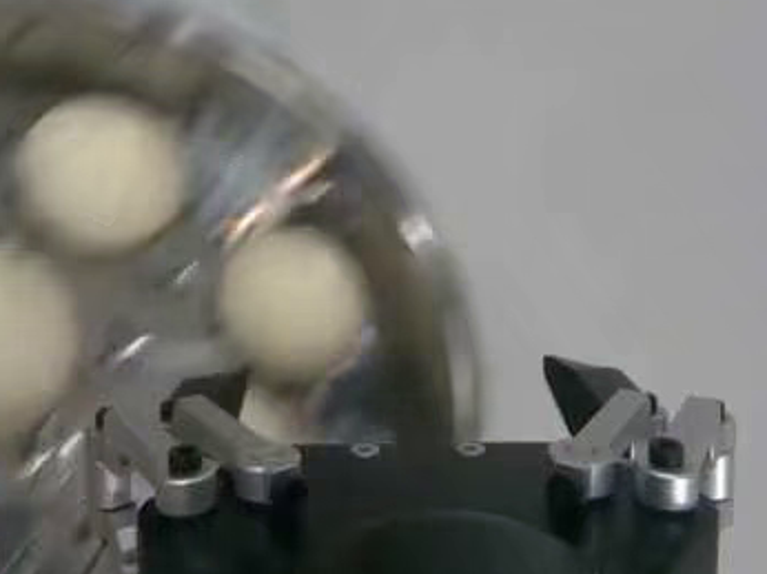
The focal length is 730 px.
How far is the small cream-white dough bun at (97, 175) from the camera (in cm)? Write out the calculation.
True size ≈ 7.5 cm
Edges: (16, 175), (185, 175)
Size in pixels = 185 - 16 = 169 px
Distance from the camera = focal length * true size / size in pixels = 730 * 7.5 / 169 = 32.4 cm
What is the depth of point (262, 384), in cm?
34.6
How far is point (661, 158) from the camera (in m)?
0.476
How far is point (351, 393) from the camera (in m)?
0.360
